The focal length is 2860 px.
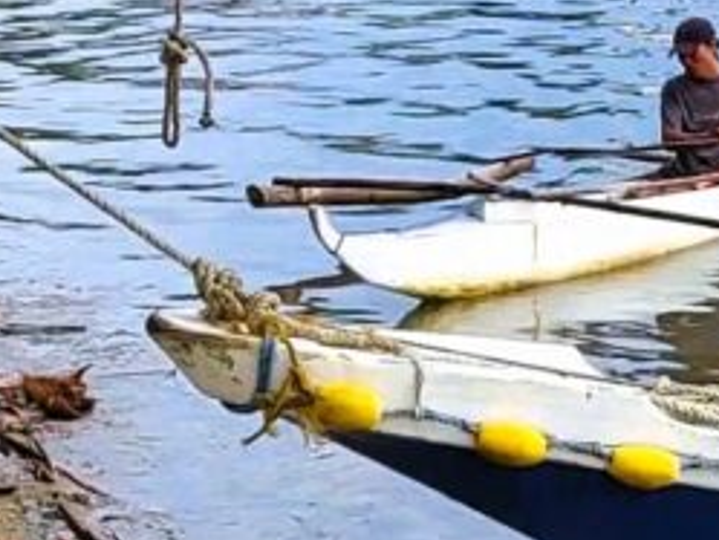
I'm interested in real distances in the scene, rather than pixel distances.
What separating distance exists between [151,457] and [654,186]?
4711 millimetres

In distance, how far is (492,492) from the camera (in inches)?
315

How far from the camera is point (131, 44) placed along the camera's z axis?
1036 inches

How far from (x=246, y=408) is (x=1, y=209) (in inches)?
409

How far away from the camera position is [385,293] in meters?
15.5

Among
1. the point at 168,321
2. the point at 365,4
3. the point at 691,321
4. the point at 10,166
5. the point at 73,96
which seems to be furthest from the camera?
the point at 365,4

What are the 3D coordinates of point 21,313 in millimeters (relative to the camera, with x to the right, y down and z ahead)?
(-1672, 217, 14567)

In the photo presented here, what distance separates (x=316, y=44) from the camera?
86.7 feet

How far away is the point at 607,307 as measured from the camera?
15.2 m

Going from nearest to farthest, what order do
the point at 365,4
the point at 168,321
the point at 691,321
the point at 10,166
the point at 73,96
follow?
the point at 168,321
the point at 691,321
the point at 10,166
the point at 73,96
the point at 365,4

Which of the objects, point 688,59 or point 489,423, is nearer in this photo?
point 489,423

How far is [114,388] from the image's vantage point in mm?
12626

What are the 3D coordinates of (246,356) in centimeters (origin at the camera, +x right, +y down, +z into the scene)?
(-29, 23, 765)

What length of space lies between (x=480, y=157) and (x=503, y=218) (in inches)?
220

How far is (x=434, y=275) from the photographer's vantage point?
1479 centimetres

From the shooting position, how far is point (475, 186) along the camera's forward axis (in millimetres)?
14303

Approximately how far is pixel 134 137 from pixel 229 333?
13638mm

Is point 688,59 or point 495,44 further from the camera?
point 495,44

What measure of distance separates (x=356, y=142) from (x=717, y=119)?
18.8 feet

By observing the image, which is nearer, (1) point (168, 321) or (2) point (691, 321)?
(1) point (168, 321)

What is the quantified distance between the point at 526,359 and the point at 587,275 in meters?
7.24

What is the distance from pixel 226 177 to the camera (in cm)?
1963

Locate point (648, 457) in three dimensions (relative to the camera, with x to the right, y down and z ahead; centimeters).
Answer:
(79, 51, 778)
